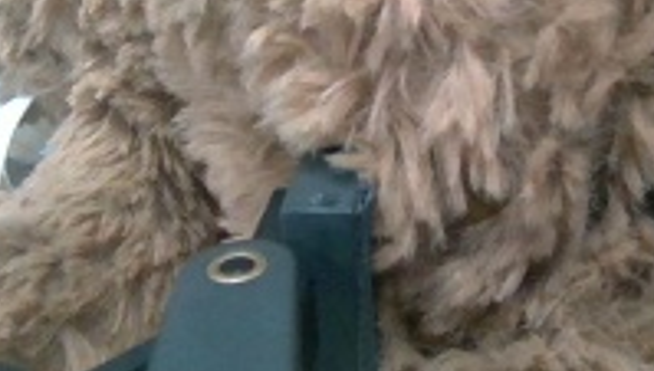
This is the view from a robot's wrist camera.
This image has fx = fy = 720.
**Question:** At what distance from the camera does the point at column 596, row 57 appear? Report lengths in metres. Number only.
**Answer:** 0.071

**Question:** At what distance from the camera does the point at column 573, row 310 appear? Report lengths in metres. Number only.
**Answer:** 0.078

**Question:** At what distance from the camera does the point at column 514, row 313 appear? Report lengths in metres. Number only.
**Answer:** 0.081

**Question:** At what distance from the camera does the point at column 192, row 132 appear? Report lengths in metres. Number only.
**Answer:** 0.095

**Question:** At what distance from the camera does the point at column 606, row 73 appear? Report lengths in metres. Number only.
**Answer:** 0.072

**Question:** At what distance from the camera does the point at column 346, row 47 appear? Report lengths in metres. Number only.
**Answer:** 0.076

